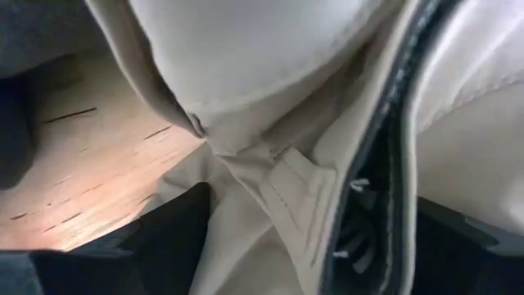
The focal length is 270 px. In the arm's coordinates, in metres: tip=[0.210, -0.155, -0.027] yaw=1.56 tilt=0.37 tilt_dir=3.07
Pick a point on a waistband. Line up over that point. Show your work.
Waistband: at (286, 188)
Where the gripper would land: (288, 196)
Offset right in the image ≈ -0.003 m
Offset up in the image ≈ 0.007 m
Image right, in the arm's axes = (cos(yaw), sin(yaw)) = (cos(1.56), sin(1.56)) = (0.011, 1.000)
Image up, in the arm's axes = (-sin(yaw), cos(yaw)) = (-1.000, 0.011)
Move = offset right × image right + offset up × image up = -0.003 × (0.011, 1.000) + 0.007 × (-1.000, 0.011) = (-0.007, -0.003) m
Target = tip + move = (0.210, -0.155) + (-0.007, -0.003) = (0.203, -0.158) m
Length of the move = √((-0.007)² + (-0.003)²) = 0.008 m
Lined up before the move (within 0.02 m)? 0.008 < 0.02, so yes
